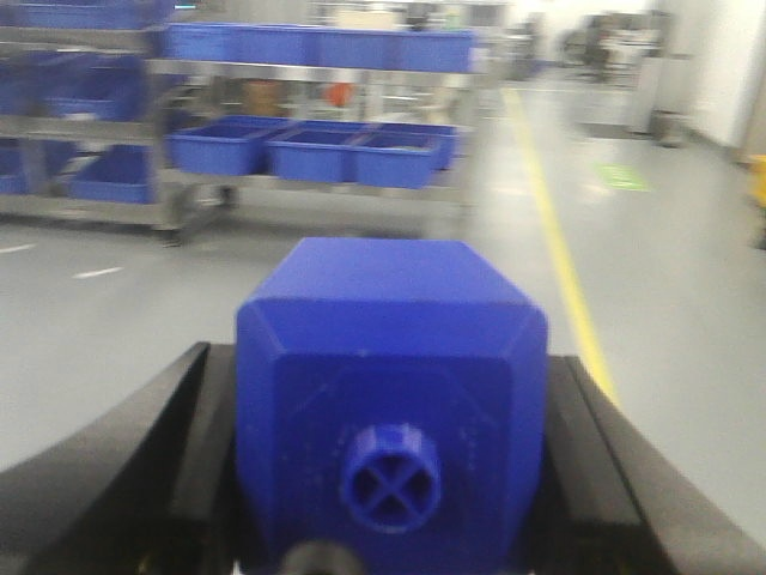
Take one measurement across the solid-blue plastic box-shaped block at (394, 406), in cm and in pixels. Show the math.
Physical size ≈ 4.2 cm
Endpoints: (237, 406), (543, 406)
Apparent size = 543 - 237 = 306 px
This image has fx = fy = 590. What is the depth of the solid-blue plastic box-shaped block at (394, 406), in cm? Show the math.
Depth = focal length * physical size / apparent size = 590 * 4.2 / 306 = 8.1 cm
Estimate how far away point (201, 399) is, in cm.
9.6
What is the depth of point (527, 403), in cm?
8.0
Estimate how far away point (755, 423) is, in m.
1.69
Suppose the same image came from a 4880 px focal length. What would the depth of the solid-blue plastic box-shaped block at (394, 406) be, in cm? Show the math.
Depth = focal length * physical size / apparent size = 4880 * 4.2 / 306 = 67.0 cm
